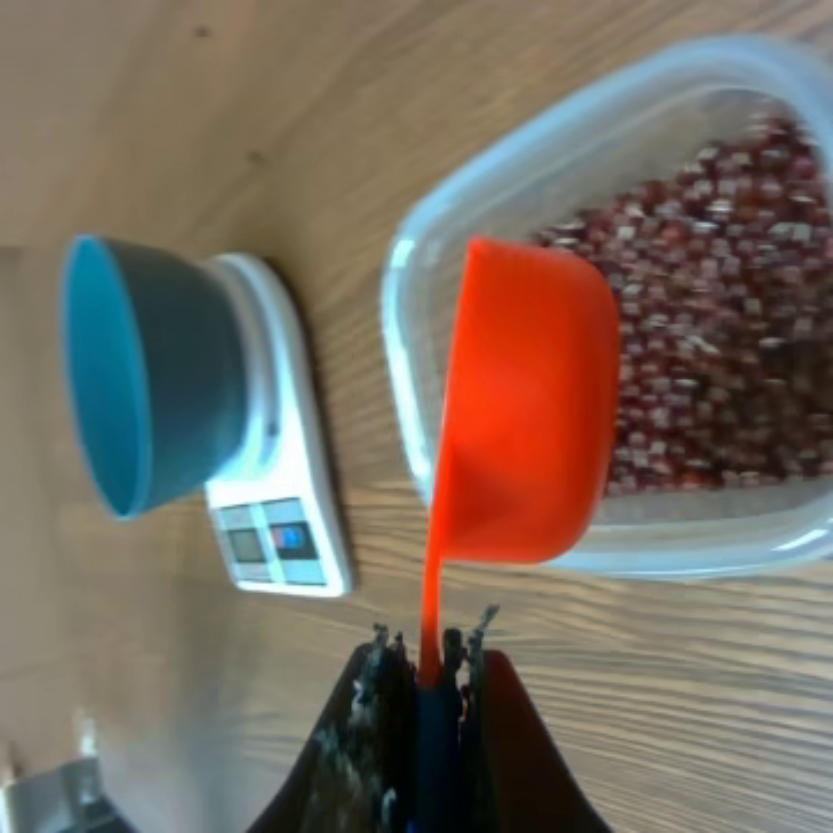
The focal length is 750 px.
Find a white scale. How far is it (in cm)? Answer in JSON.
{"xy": [269, 489], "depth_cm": 46.4}
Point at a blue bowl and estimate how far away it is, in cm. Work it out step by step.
Location: (156, 371)
Edge pixels: (138, 247), (173, 497)
Size in pixels = √((173 − 138)² + (497 − 247)²) = 252 px
Actual size ≈ 13.7 cm
Distance = focal length × actual size / size in pixels = 750 × 13.7 / 252 = 40.8 cm
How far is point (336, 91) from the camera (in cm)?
39.4
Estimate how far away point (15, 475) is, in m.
1.084
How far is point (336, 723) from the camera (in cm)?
6.9
